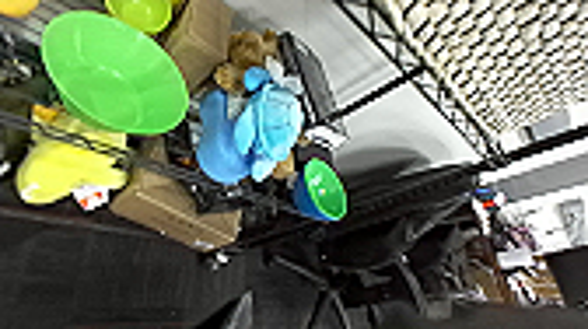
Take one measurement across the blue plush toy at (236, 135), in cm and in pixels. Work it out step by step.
Physical size ≈ 21.8 cm
Edges: (201, 166), (289, 91)
Size in pixels = sqrt((289 - 201)^2 + (166 - 91)^2) = 116 px
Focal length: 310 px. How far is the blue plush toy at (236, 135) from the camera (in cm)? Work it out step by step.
Distance from the camera = focal length * physical size / size in pixels = 310 * 21.8 / 116 = 58.3 cm
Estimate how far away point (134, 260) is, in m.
1.022
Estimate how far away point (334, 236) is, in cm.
121.6
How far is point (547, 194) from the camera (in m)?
1.918
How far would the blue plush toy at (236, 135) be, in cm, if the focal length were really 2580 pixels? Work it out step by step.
Distance from the camera = focal length * physical size / size in pixels = 2580 * 21.8 / 116 = 484.9 cm
